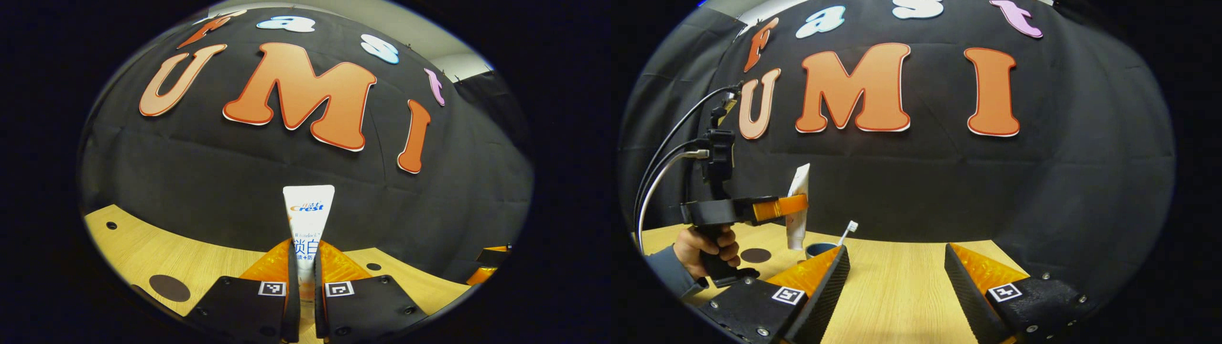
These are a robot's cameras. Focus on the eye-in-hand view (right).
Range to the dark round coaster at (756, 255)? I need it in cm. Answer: Looks like 32.8 cm.
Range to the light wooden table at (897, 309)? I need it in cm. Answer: Looks like 26.0 cm.
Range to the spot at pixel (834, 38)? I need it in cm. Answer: Looks like 46.6 cm.
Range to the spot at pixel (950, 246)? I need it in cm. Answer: Looks like 14.1 cm.
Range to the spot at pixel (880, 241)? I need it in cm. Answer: Looks like 57.9 cm.
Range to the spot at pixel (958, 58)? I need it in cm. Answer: Looks like 46.5 cm.
